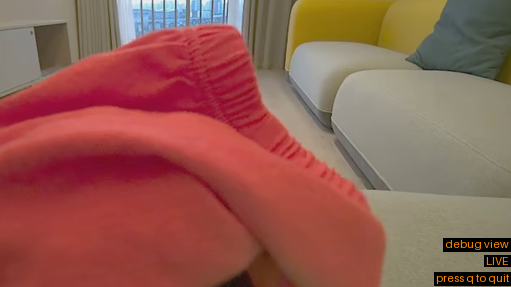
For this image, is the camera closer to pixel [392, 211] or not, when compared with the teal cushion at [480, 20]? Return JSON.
{"estimate": true}
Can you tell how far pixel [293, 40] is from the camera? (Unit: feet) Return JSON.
{"estimate_ft": 9.6}
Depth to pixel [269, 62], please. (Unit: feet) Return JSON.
{"estimate_ft": 12.4}
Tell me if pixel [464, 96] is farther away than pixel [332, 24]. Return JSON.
{"estimate": false}
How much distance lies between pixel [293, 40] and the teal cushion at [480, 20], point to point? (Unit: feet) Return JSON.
{"estimate_ft": 5.0}
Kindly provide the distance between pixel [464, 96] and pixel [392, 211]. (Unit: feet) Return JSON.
{"estimate_ft": 2.8}
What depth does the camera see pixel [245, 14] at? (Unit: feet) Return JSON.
{"estimate_ft": 11.7}
